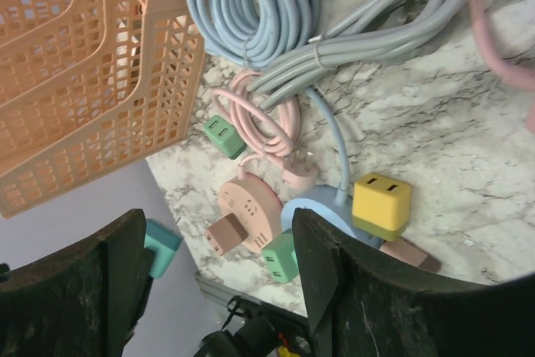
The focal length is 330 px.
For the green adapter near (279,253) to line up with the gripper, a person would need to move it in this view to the left.
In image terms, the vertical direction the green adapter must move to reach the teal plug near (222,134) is up.
